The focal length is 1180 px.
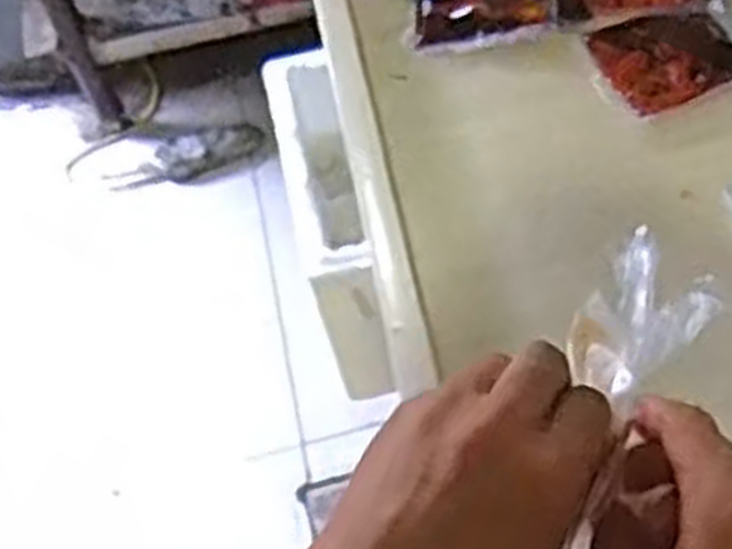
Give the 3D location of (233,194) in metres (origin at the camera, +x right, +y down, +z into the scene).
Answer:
(-0.223, -0.138, 2.092)

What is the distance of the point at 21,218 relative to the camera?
222.5cm

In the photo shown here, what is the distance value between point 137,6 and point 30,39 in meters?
0.202

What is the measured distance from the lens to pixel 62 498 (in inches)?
70.35

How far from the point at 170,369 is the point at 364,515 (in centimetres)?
156.6

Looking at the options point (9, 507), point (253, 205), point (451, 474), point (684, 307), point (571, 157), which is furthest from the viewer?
point (253, 205)

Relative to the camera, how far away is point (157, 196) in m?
2.150

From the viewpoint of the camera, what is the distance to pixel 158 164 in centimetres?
217.9

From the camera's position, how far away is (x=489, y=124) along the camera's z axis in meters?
0.680

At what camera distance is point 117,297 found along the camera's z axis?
204.3cm

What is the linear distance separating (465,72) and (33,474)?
1312mm

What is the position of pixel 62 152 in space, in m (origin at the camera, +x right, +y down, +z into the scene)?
(-0.546, -0.224, 2.267)

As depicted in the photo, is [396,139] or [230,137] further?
[230,137]

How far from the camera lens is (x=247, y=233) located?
6.623ft

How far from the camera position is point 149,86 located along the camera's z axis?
7.454 feet

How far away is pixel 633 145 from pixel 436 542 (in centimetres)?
34.3

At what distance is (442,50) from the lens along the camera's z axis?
72.0cm

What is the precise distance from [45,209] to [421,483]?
1.932 meters

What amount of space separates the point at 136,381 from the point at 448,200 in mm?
1368

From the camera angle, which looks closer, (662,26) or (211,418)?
(662,26)

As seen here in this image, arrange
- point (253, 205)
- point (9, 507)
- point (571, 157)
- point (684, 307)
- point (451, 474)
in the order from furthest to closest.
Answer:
point (253, 205) > point (9, 507) > point (571, 157) > point (684, 307) > point (451, 474)

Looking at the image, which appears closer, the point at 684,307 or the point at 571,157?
the point at 684,307

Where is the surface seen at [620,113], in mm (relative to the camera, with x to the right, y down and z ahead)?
(146, -93, 667)
